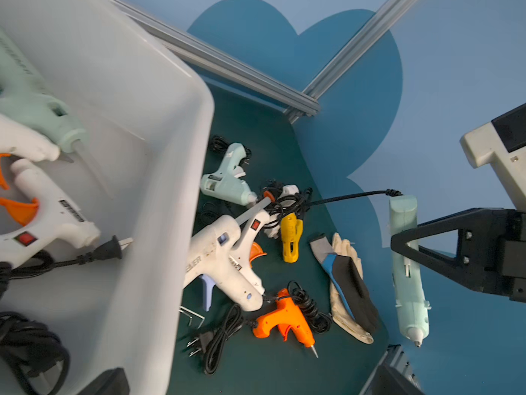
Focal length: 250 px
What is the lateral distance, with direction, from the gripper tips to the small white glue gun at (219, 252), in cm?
left: 4.8 cm
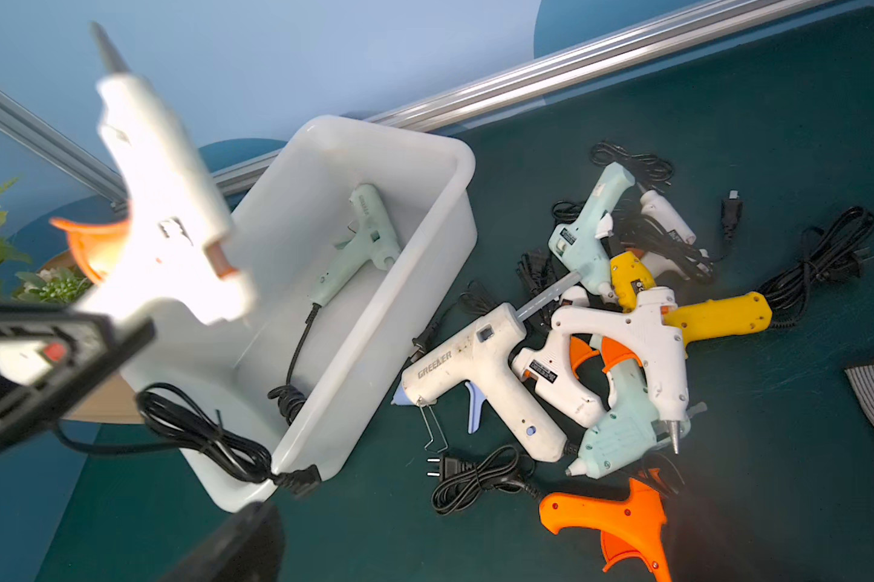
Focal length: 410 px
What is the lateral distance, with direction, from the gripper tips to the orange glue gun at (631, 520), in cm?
right: 13.3 cm
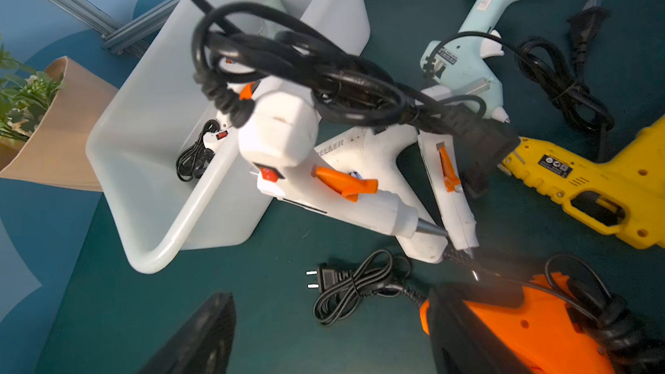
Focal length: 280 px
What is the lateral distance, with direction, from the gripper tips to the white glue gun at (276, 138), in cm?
left: 2.2 cm
